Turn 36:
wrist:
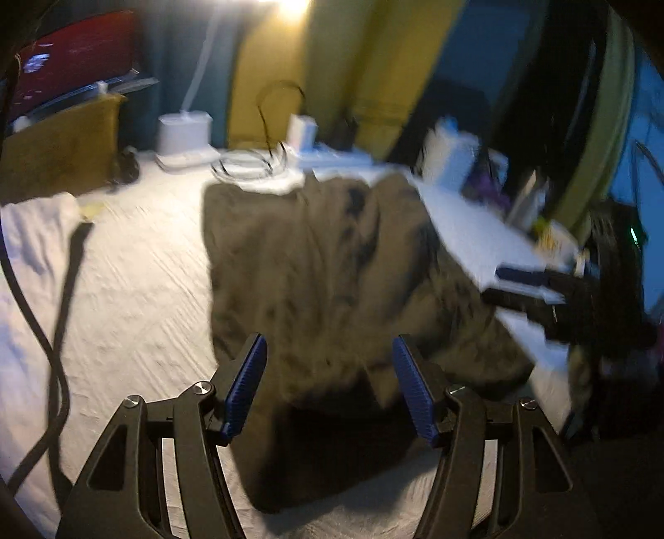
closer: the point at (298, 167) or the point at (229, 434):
point at (229, 434)
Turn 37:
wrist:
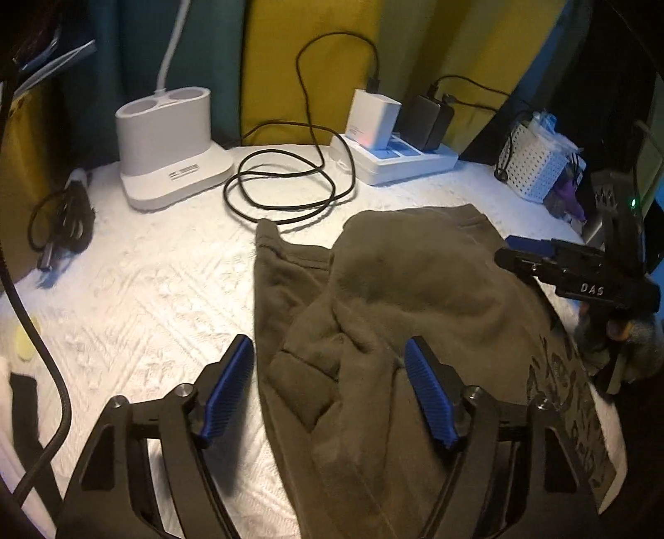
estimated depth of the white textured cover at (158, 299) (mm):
120
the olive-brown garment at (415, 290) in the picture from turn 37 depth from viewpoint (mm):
135
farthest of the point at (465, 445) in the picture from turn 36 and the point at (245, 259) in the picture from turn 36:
point at (245, 259) in the picture from turn 36
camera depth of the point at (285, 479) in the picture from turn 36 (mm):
105
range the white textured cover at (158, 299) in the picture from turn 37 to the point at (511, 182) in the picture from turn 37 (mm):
504
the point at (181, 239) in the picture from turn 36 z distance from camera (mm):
214
